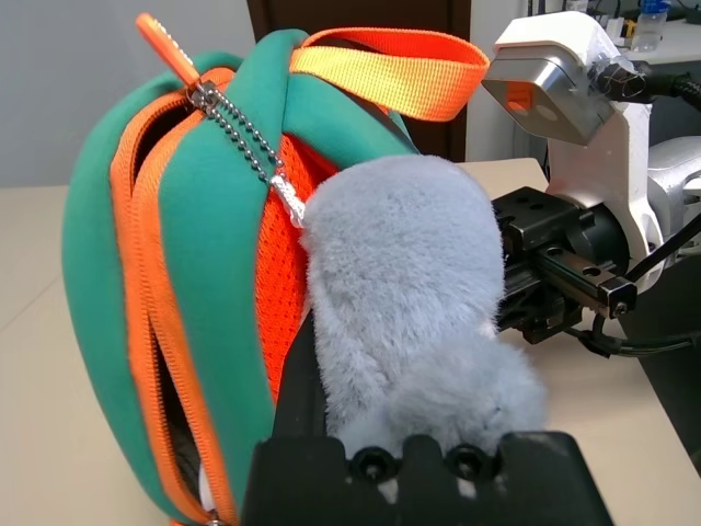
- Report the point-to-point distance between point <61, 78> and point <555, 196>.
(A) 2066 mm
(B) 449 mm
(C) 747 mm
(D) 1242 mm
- A
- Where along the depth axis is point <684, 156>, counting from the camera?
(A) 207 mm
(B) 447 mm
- A
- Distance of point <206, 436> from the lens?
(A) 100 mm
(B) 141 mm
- B
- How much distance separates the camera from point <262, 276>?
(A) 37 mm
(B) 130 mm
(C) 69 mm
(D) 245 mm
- B
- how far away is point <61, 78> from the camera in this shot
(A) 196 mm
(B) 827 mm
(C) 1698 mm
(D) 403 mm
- C
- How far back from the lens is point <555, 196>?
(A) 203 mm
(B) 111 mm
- A
